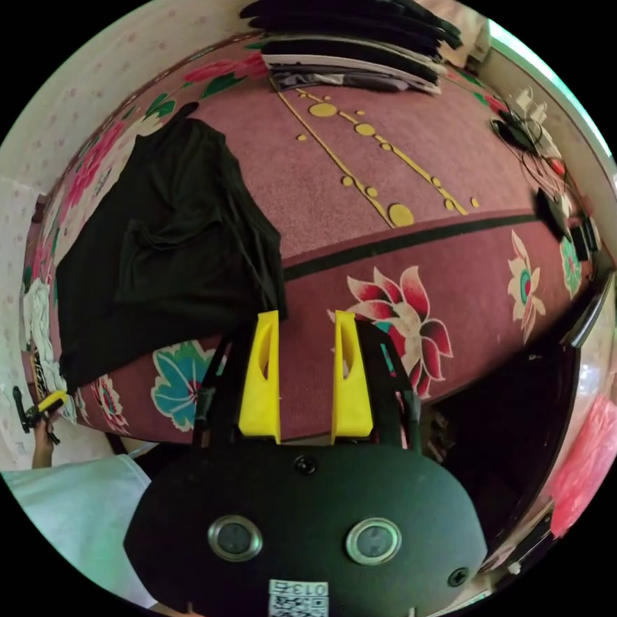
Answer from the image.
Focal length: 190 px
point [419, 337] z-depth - 189 mm.
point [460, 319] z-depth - 184 mm.
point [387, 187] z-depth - 197 mm.
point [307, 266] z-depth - 202 mm.
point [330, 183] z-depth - 205 mm.
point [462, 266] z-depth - 184 mm.
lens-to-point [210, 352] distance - 208 mm.
